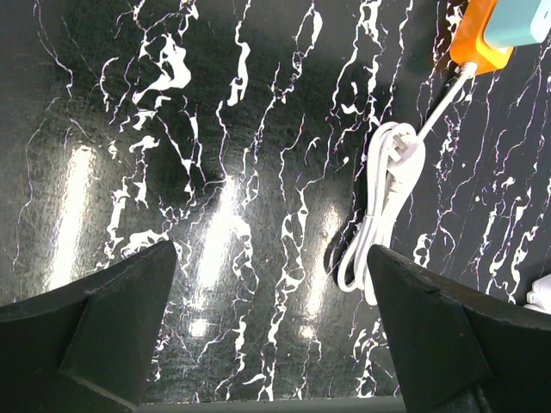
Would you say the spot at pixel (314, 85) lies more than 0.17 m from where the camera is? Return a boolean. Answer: true
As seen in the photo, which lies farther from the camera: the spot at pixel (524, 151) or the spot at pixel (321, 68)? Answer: the spot at pixel (524, 151)
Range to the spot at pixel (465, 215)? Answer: 0.396 m
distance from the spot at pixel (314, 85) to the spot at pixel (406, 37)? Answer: 0.113 m
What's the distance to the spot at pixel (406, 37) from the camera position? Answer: 0.328 m
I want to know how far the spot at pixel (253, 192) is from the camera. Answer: 0.301 m
